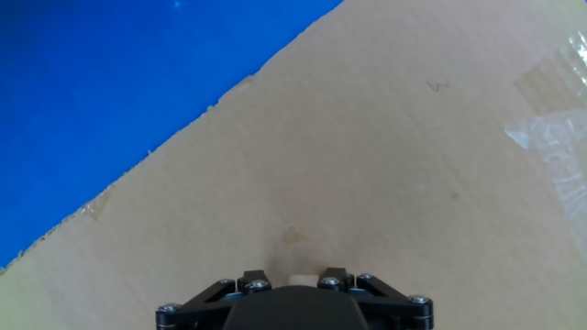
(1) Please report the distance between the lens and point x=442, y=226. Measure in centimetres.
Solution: ~26.9 cm
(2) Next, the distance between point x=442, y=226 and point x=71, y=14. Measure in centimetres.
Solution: ~29.3 cm
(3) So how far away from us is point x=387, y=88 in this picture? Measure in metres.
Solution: ~0.270 m
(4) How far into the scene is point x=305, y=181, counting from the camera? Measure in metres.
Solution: ~0.276 m
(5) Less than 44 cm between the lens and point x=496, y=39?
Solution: Yes
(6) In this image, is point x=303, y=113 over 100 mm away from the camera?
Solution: Yes
